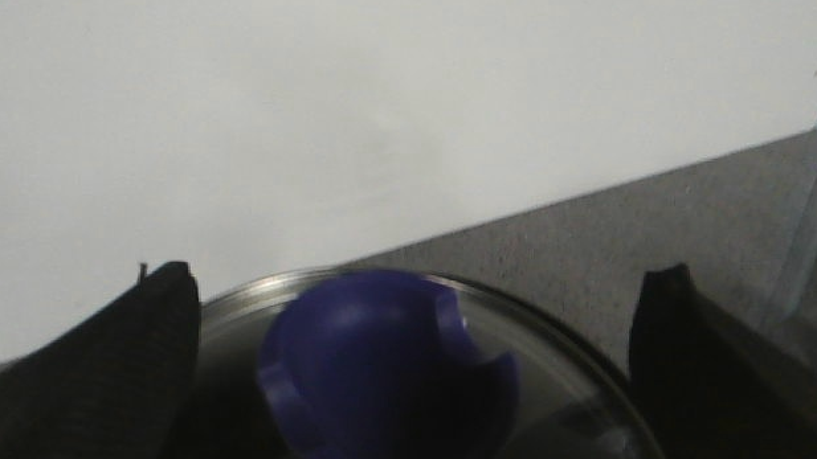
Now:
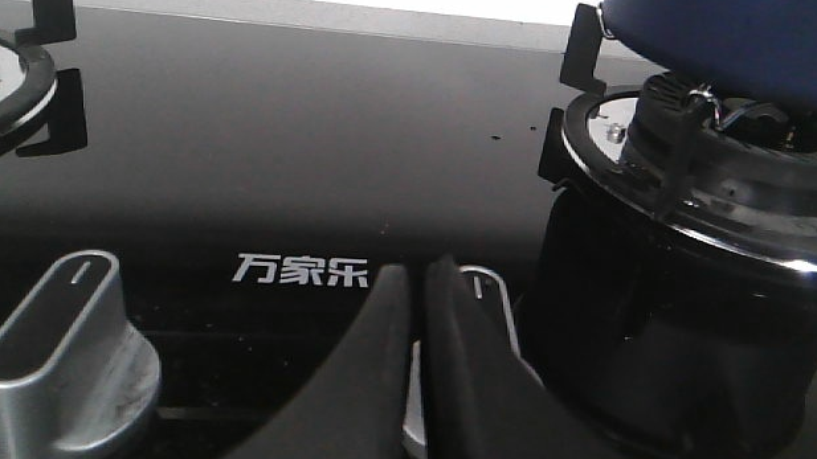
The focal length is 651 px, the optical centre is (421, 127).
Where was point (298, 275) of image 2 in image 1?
out of view
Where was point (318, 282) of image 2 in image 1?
out of view
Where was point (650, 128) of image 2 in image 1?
out of view
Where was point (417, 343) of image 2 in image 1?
on the gripper
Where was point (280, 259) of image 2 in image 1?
out of view
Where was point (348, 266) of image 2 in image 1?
out of view
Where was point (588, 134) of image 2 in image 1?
out of view
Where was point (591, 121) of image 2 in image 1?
out of view
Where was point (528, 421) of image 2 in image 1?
on the gripper
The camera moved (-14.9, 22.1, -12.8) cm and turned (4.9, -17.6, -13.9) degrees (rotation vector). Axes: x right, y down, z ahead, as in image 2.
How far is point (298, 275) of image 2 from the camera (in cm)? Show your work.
In image 1: out of view, so can't triangulate
Depth ≈ 23.3 cm
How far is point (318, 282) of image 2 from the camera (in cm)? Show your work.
In image 1: out of view, so can't triangulate
Depth ≈ 23.1 cm
